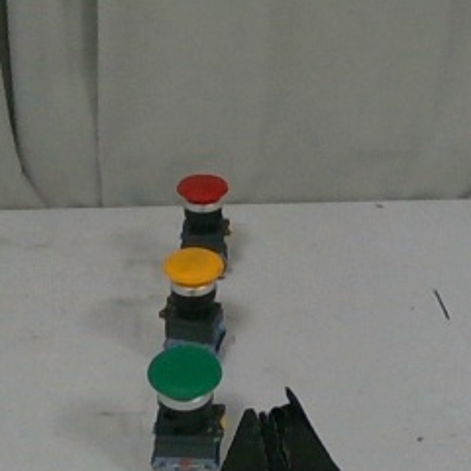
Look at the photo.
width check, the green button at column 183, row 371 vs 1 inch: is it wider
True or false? True.
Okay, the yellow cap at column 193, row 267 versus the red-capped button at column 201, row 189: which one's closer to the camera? Going with the yellow cap.
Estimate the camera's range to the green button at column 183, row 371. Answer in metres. Close to 0.395 metres.
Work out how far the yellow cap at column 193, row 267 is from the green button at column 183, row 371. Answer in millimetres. 99 millimetres
